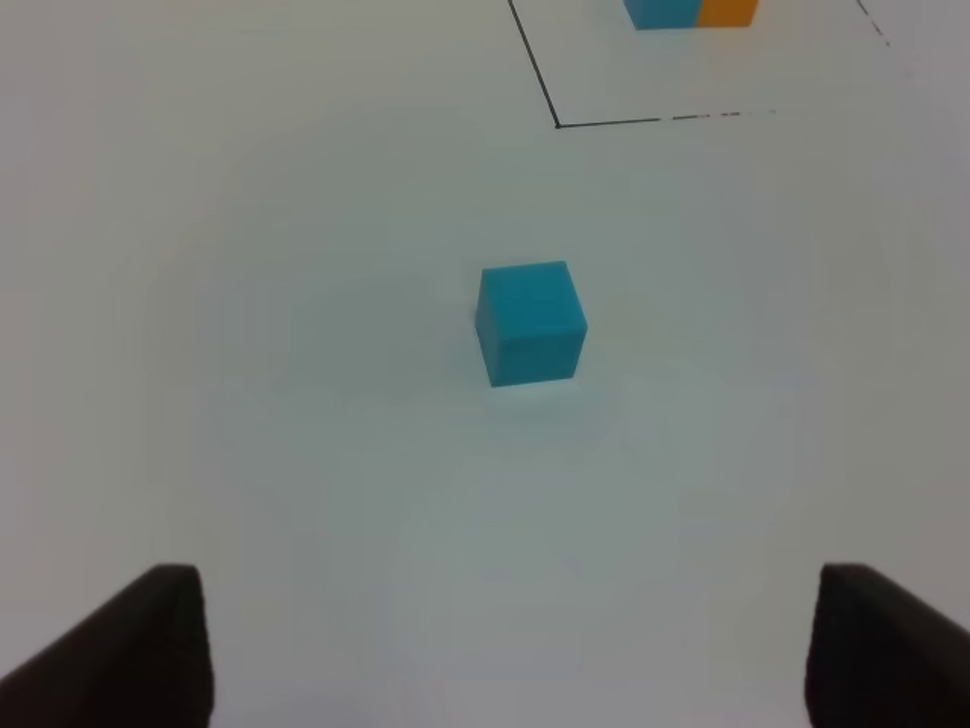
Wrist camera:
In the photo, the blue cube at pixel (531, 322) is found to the right of the gripper.
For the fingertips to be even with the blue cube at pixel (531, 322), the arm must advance 242 mm.
